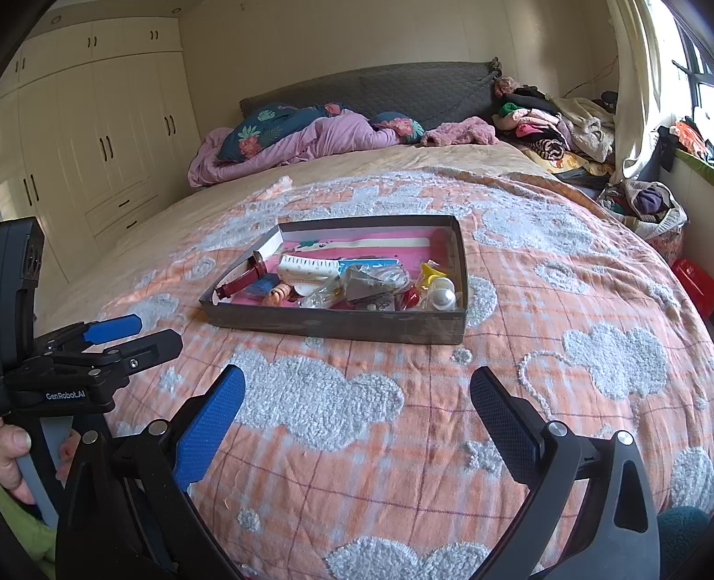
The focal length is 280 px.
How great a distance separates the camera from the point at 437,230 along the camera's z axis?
410 millimetres

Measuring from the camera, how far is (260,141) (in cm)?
138.7

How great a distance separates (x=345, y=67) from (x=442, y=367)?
2430mm

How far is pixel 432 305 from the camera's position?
0.232m

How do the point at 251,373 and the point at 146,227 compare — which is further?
the point at 146,227

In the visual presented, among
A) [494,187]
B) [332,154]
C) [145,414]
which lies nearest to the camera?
[145,414]

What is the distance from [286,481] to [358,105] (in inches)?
87.52

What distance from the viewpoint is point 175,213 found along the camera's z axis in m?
1.096

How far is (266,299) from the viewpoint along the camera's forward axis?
1.084ft

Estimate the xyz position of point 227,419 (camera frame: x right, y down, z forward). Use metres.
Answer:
(-0.049, 0.049, 0.090)

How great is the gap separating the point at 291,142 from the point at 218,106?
5.157ft

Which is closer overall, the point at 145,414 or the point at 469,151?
the point at 145,414

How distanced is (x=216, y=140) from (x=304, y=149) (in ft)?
2.176

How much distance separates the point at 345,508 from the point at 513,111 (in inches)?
72.69

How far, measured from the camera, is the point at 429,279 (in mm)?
281

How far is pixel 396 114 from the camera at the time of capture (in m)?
1.411

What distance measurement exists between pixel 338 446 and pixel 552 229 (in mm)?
468

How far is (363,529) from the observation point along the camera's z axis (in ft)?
0.441

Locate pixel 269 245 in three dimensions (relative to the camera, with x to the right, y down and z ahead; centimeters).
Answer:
(-14.8, -7.6, 45.6)

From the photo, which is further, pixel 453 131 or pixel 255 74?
pixel 255 74

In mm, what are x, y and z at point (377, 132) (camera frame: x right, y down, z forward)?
(116, -899, 1422)

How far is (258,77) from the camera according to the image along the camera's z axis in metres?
1.900

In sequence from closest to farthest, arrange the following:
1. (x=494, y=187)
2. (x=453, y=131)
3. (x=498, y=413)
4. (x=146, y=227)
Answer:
(x=498, y=413) → (x=494, y=187) → (x=146, y=227) → (x=453, y=131)
